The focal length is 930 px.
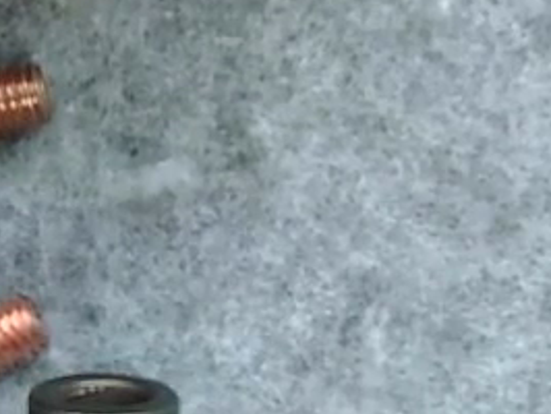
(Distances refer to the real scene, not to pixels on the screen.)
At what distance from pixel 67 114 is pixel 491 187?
63mm

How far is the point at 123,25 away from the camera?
0.139 m

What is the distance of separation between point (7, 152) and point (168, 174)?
2.4 centimetres

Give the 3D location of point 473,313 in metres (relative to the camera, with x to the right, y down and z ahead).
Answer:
(0.029, 0.016, 0.139)

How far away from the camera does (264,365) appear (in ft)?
0.450

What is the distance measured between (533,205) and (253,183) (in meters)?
0.041

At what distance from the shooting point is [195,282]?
0.137 meters

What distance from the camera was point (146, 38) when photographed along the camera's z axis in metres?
0.139

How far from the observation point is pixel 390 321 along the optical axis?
0.138m

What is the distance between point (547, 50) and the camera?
14.1 centimetres

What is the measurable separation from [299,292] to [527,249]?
3.4cm

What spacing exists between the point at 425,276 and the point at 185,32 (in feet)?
0.164

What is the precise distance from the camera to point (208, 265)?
0.451 ft

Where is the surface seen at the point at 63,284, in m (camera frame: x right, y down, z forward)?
(-0.032, 0.011, 0.137)

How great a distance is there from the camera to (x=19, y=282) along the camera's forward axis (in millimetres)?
137

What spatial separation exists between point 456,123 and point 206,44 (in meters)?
0.038

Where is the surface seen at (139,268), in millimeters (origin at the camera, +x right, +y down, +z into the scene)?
(-20, 9, 138)

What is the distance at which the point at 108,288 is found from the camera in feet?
0.450
